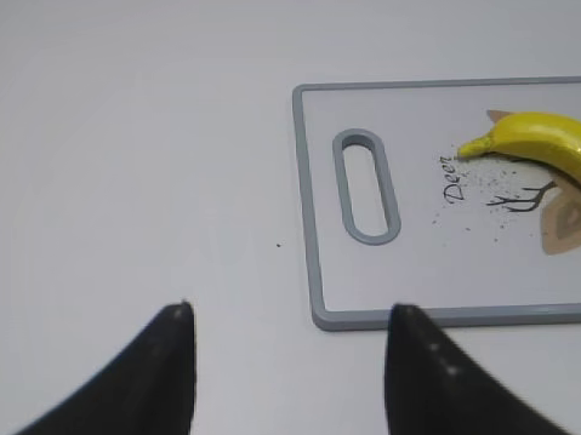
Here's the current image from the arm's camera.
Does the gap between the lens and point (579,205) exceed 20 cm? Yep.
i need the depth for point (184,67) 53.5 cm.
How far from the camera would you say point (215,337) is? 37.1 cm.
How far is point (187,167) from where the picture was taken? 45.8 cm.
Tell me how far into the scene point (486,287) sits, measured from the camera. 39.0 cm.
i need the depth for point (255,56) 54.5 cm.
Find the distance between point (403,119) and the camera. 48.8 cm.
